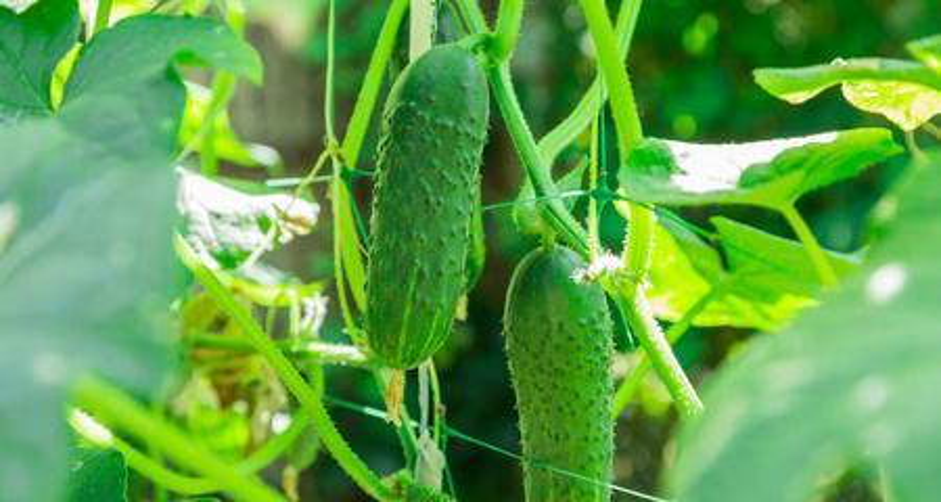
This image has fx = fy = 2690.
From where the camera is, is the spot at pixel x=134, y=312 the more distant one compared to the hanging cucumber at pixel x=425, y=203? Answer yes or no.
no
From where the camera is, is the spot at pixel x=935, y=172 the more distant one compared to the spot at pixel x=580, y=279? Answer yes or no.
no
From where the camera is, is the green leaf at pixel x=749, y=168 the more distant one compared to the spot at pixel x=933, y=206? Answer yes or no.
yes
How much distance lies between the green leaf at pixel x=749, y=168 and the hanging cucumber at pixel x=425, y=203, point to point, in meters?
0.126 metres
